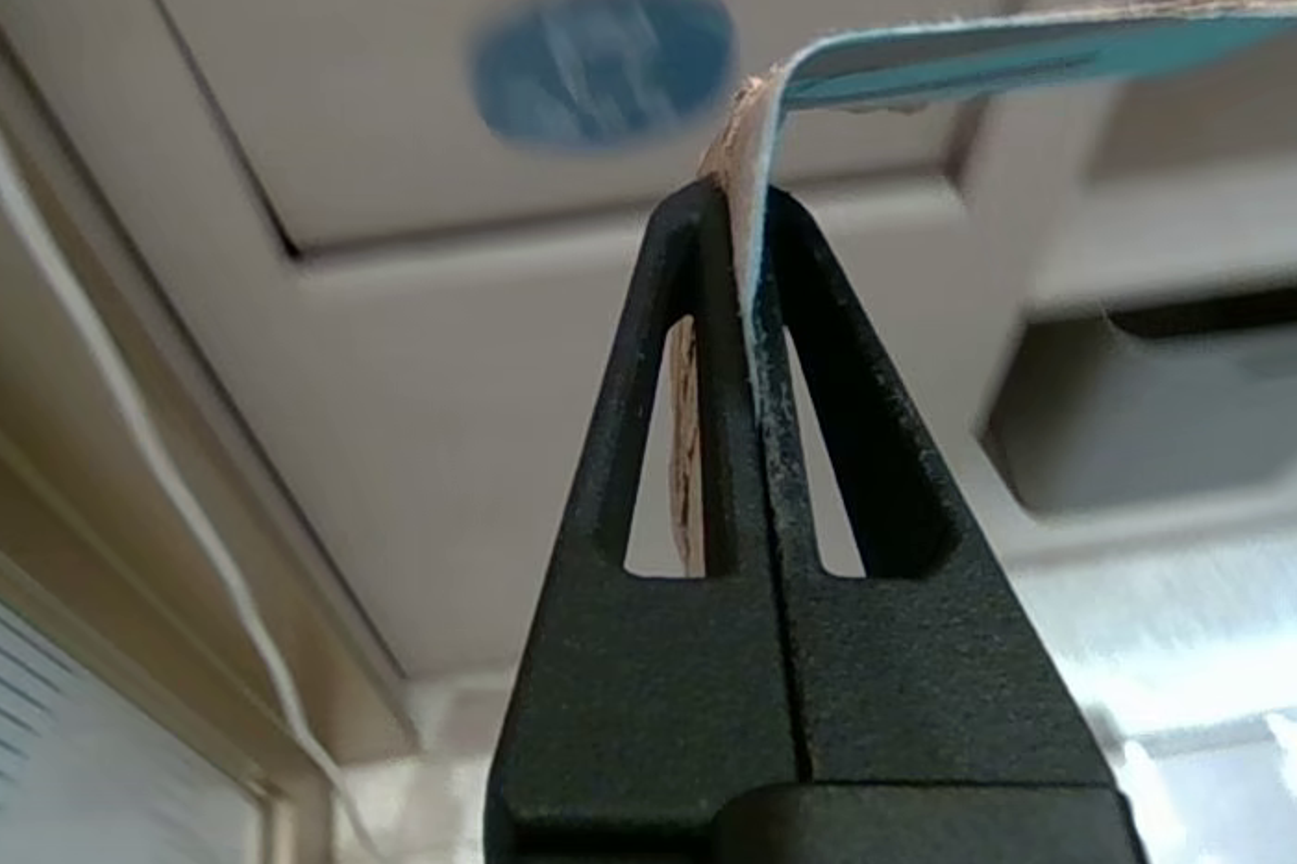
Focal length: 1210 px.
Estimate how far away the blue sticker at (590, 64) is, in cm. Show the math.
Actual span ≈ 10.0 cm
Endpoints: (472, 64), (731, 64)
Span in the image = 731 − 472 = 259 px
Distance from the camera = focal length × actual span ÷ span in the image = 1210 × 10.0 ÷ 259 = 46.7 cm
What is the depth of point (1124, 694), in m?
0.95
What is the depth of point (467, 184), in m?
0.51
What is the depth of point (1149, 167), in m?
0.69
